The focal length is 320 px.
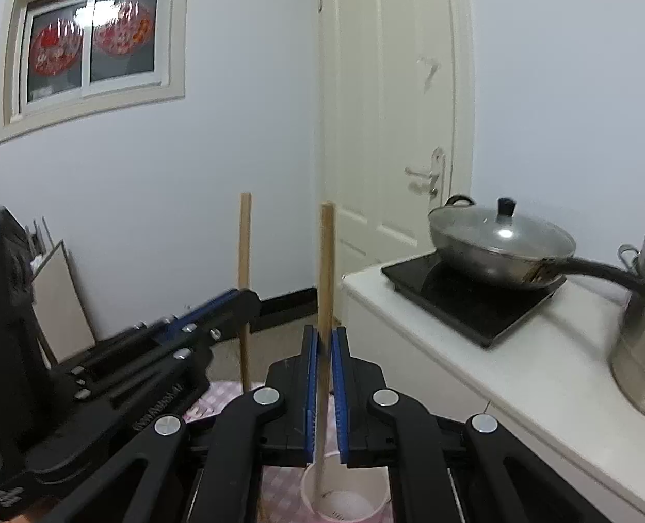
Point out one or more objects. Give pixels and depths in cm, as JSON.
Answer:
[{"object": "white door", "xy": [390, 127], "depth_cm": 112.0}, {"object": "lidded wok", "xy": [498, 239], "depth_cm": 53.2}, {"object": "black cooktop", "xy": [467, 291], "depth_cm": 54.6}, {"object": "white counter", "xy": [555, 384], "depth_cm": 35.6}, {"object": "pink cup", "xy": [343, 512], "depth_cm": 28.5}]

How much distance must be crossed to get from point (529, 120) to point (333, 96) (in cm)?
100.0

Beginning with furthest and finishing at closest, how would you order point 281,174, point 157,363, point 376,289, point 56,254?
point 281,174 > point 56,254 > point 376,289 > point 157,363

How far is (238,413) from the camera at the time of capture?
72 mm

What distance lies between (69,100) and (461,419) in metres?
1.87

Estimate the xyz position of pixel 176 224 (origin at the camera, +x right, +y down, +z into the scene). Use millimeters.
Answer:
(-727, -183, 1470)

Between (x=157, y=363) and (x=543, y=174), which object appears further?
(x=543, y=174)

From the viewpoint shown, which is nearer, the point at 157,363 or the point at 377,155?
the point at 157,363

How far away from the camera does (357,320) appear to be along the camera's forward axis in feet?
2.17

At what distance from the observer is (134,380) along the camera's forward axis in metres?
0.10

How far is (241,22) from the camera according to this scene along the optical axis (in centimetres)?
122.0

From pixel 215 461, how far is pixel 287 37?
1772mm

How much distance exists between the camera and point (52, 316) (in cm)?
88.6

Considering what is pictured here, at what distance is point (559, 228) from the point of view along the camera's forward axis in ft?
1.89

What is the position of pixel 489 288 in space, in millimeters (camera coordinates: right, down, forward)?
(319, 53, 550)

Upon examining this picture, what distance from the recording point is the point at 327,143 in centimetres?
153.7

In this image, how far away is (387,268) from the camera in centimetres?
62.8

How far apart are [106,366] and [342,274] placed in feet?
5.25
